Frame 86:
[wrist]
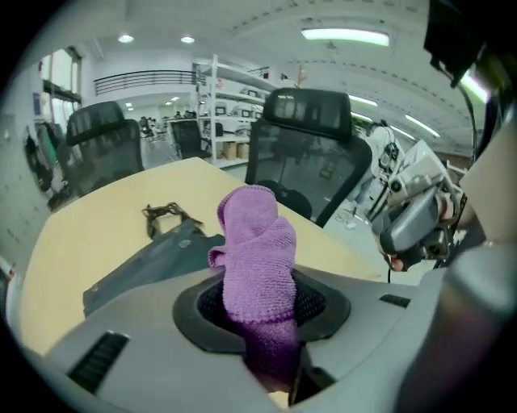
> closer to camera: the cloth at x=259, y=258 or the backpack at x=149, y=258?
The cloth
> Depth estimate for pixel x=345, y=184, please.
37.5 centimeters
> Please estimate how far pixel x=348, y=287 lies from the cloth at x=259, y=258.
6.0 centimeters
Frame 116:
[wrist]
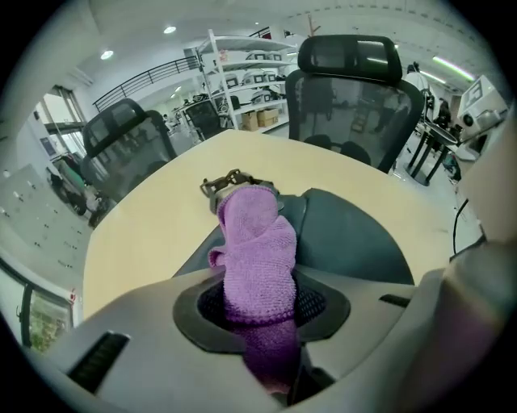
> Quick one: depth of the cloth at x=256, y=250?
7.6 centimeters
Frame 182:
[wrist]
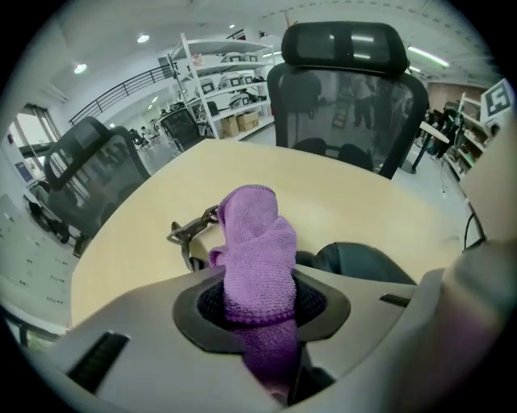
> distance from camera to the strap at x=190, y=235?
17.9 centimeters
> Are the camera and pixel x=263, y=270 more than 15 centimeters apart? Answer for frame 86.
No
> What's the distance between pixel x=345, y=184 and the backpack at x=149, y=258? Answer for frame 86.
56.5 centimeters
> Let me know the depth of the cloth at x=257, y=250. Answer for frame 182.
8.7 centimeters
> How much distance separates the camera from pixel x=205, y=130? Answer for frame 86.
200.0 centimeters
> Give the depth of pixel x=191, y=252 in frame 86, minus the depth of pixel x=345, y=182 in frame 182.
-4.8 centimeters
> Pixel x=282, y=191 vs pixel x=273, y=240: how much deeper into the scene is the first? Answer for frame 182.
14.4 centimeters
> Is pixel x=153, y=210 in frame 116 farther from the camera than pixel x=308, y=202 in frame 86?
No
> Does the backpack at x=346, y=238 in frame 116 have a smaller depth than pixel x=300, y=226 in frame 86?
Yes
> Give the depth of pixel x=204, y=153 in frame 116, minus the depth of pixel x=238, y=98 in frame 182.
-143.6 centimeters
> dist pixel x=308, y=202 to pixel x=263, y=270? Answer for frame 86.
45.2 centimeters
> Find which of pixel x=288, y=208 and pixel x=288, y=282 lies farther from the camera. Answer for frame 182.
Pixel x=288, y=208
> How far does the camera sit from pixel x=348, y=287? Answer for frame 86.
5.3 centimeters
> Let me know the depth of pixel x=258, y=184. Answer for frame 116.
24.1 centimeters
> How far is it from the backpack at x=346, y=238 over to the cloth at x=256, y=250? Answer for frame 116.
9.5 centimeters
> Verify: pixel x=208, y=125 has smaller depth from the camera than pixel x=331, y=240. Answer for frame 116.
No
